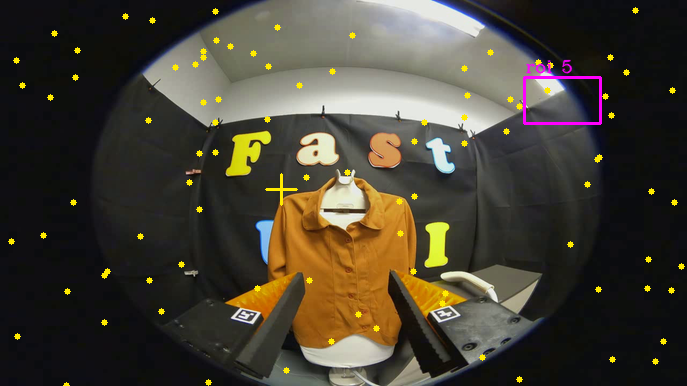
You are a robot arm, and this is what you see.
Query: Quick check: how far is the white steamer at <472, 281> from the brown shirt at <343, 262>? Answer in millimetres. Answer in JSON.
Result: {"value_mm": 438}
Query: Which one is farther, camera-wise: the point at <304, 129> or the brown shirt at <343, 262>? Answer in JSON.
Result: {"value": "point at <304, 129>"}
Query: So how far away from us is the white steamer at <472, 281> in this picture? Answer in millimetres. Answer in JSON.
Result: {"value_mm": 405}
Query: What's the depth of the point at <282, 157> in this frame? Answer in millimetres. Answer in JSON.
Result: {"value_mm": 887}
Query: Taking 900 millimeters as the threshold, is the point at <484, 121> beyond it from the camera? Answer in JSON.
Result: {"value": true}
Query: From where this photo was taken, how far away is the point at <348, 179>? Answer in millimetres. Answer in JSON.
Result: {"value_mm": 517}
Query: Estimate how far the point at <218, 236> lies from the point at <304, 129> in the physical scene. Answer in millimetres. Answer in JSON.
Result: {"value_mm": 860}
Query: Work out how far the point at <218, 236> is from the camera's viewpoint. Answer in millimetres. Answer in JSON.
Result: {"value_mm": 758}
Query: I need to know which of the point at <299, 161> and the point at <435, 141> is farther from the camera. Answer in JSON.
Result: {"value": "point at <435, 141>"}
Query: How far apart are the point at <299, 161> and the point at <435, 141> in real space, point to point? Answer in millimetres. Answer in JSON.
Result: {"value_mm": 898}
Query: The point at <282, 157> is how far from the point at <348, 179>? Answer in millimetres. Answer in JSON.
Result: {"value_mm": 552}
